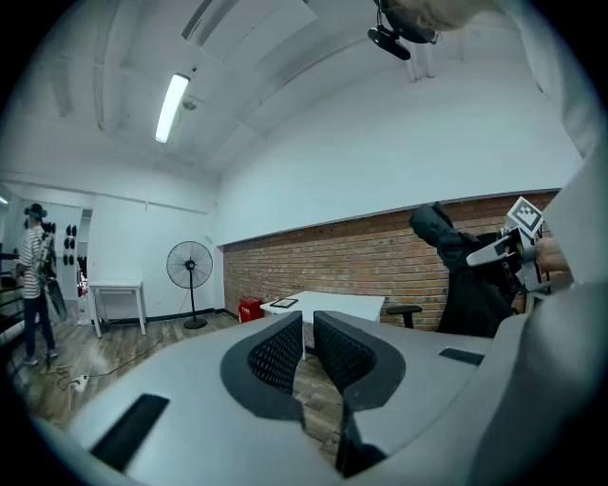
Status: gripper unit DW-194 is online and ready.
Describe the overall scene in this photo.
This is a wide fisheye view of a room with white upper walls, a brick lower wall and a wood-look floor, with gripper jaws in the foreground. A person stands at the left, and someone in dark hooded clothing is at the right near a handheld device with a square marker. White tables and a fan stand along the walls.
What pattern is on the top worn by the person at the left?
It has dark and light horizontal stripes.
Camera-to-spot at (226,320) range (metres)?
Approx. 2.18 m
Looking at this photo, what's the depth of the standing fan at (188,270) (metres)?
Approx. 1.90 m
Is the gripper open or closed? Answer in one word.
Open
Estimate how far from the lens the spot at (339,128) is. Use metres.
Approx. 1.25 m
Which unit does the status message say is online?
Unit DW-194
